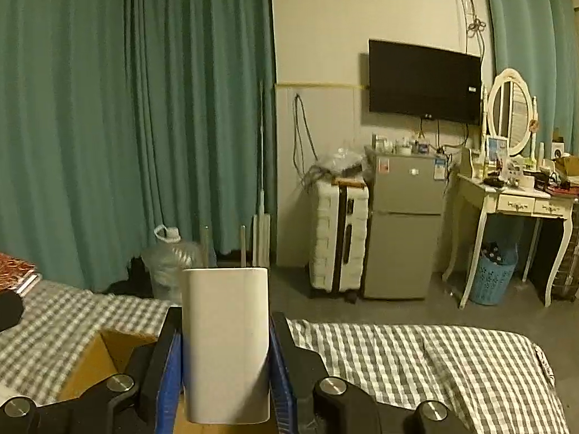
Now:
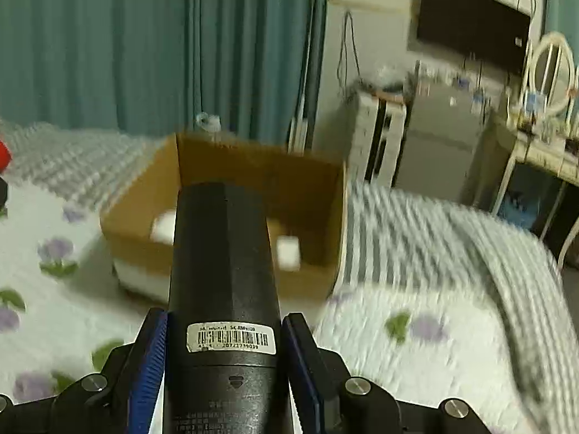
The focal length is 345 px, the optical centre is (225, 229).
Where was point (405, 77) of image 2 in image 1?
[363, 155]
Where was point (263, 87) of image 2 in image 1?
[220, 186]
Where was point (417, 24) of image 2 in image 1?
[368, 95]
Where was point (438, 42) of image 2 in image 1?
[392, 110]
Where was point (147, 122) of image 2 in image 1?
[106, 239]
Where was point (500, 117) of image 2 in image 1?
[465, 173]
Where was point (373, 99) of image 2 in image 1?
[333, 187]
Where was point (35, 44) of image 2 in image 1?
out of view
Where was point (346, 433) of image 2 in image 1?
on the gripper
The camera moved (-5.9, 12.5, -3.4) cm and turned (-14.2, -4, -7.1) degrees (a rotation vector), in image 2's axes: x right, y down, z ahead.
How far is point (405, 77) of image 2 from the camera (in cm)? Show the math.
Same point in image 1: (363, 155)
Lens distortion: too large to triangulate
Depth by eye ≈ 144.1 cm
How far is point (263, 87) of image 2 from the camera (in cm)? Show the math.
Same point in image 1: (220, 186)
Lens distortion: too large to triangulate
Depth by eye ≈ 206.4 cm
